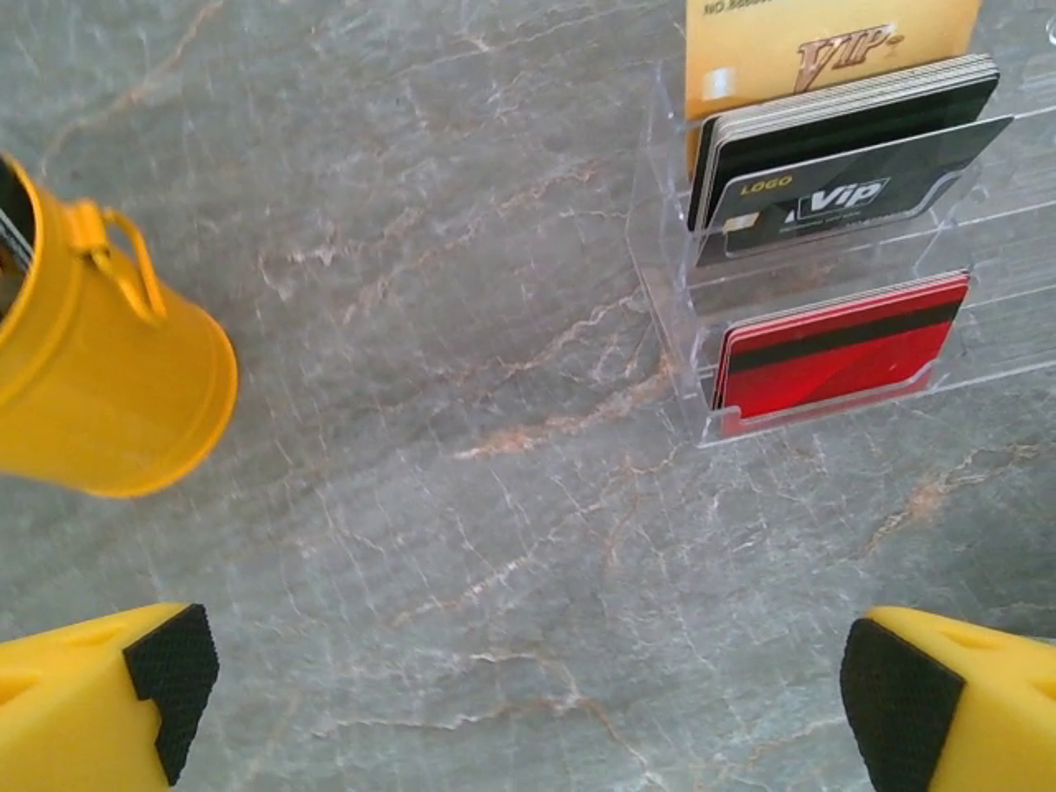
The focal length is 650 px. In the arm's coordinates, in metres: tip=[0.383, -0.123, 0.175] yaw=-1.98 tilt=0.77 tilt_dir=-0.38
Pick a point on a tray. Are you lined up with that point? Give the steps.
Tray: at (660, 315)
Going straight down, the gripper lands at: (545, 620)
Gap right in the picture ≈ 0.052 m
Gap up in the picture ≈ 0.124 m
Picture right, in the arm's axes = (cos(yaw), sin(yaw)) = (cos(-1.98), sin(-1.98)) = (-0.398, -0.917)
Picture up, in the arm's axes = (-sin(yaw), cos(yaw)) = (0.917, -0.398)
Move = gap right × picture right + gap up × picture up = 0.052 × (-0.398, -0.917) + 0.124 × (0.917, -0.398) = (0.093, -0.097) m
New position = tip + move = (0.383, -0.123) + (0.093, -0.097) = (0.476, -0.220) m
Length of the move = √(0.093² + (-0.097)²) = 0.134 m
Lined up (within 0.02 m)? 0.134 ≥ 0.02, so no
